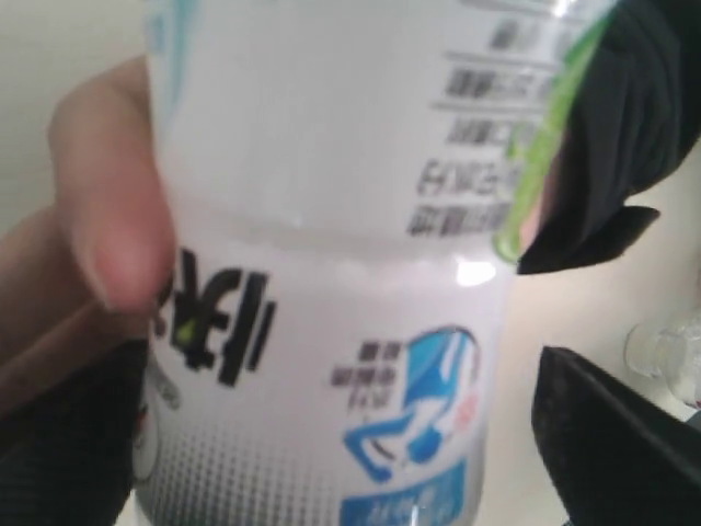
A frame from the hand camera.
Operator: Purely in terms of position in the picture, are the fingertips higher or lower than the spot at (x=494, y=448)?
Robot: Higher.
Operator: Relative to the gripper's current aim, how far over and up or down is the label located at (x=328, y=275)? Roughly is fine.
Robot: Left 4 mm / up 42 mm.
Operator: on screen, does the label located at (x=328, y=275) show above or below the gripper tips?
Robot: Above.
